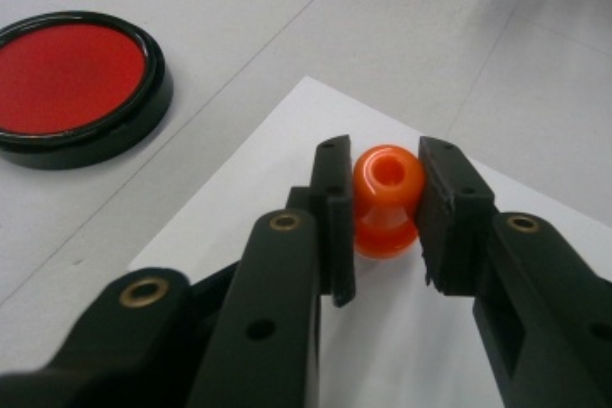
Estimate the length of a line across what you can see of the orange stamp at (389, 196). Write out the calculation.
Real size ≈ 3.1 cm
Edges: (389, 145), (389, 257)
Apparent size = 257 - 145 = 112 px
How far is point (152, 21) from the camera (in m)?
0.168
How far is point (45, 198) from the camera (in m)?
0.123
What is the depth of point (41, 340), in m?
0.102
